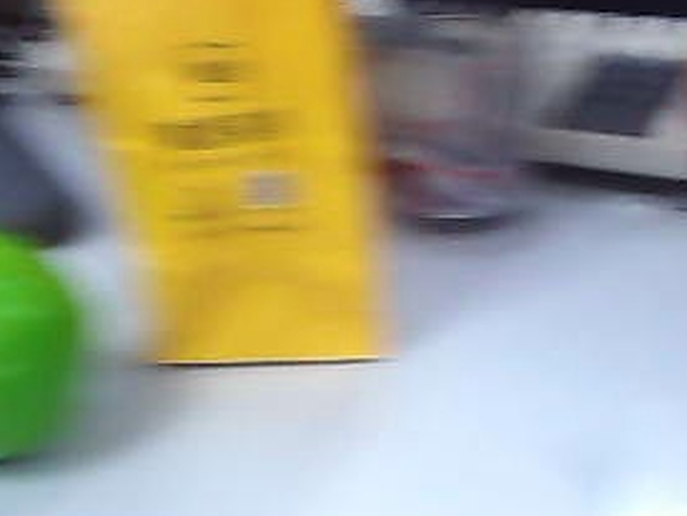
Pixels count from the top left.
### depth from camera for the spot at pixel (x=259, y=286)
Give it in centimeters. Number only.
44.4

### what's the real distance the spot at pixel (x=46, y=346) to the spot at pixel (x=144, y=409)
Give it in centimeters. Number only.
6.3

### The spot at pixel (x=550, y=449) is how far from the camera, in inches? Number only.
15.7

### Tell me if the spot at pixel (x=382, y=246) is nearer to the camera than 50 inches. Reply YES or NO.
YES

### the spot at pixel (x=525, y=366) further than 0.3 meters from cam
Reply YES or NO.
YES

